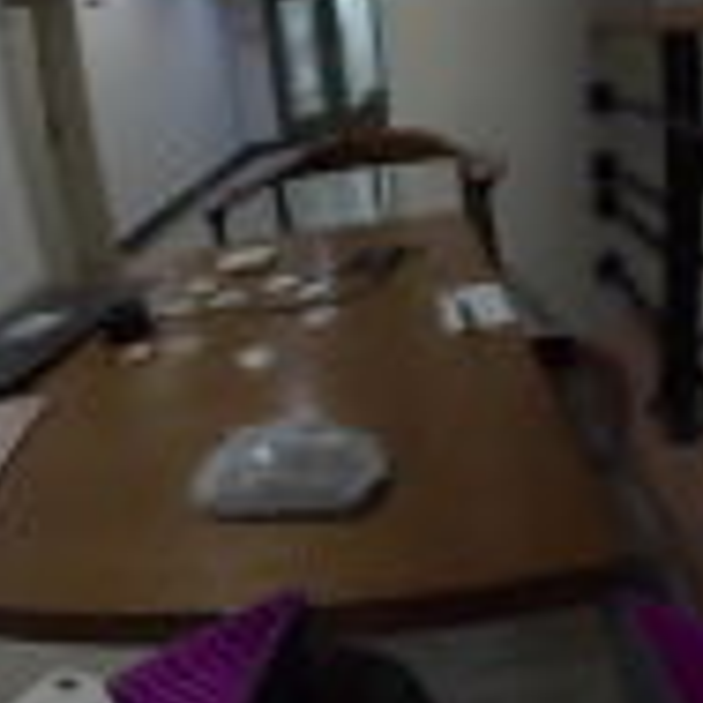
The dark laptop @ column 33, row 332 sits 29.3 inches from the camera.
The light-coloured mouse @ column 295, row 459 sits 15.5 inches from the camera.
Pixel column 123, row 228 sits 164.8 inches from the camera.
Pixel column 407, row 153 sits 62.1 inches from the camera.
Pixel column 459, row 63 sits 65.5 inches from the camera.
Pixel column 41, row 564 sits 14.5 inches from the camera.
